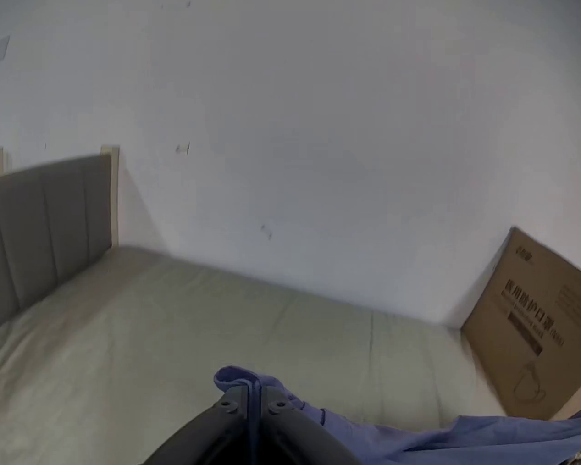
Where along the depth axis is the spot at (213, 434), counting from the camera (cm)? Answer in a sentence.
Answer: The range from the camera to the spot at (213, 434) is 6.0 centimeters.
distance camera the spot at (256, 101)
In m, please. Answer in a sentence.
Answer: The depth of the spot at (256, 101) is 0.751 meters.
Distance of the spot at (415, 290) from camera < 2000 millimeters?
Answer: yes
